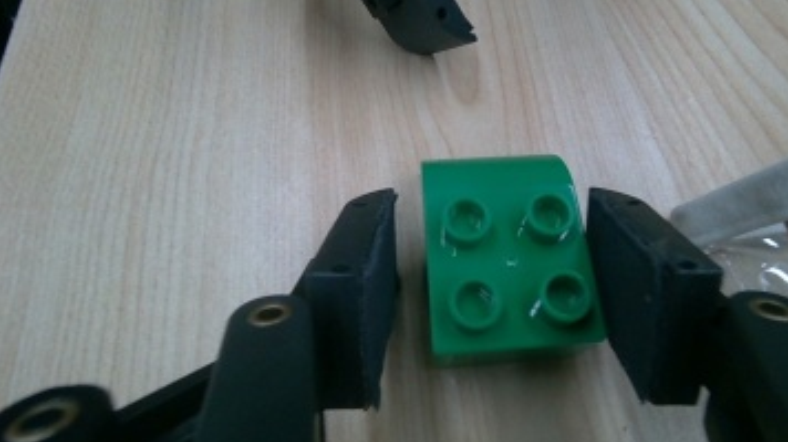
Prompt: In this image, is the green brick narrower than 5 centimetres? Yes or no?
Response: Yes.

